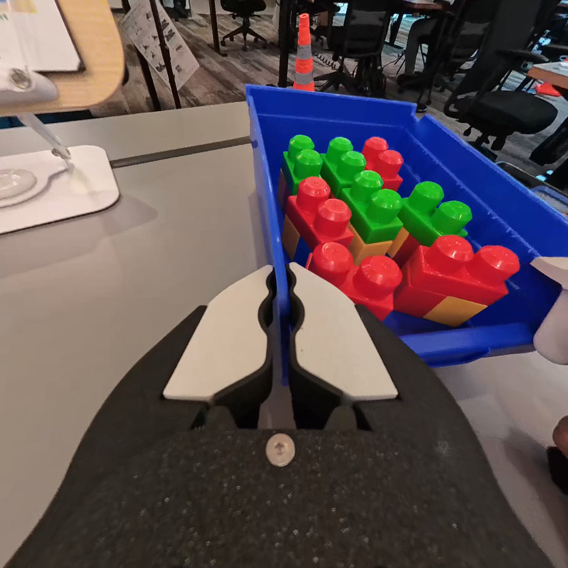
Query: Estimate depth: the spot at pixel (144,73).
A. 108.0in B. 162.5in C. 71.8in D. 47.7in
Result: C
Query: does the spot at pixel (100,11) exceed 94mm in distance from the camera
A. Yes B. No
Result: A
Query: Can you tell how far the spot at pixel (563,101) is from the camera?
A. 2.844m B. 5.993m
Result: A
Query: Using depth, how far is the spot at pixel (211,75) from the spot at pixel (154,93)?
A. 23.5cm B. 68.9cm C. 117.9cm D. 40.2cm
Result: C
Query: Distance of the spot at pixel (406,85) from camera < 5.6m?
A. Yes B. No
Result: A
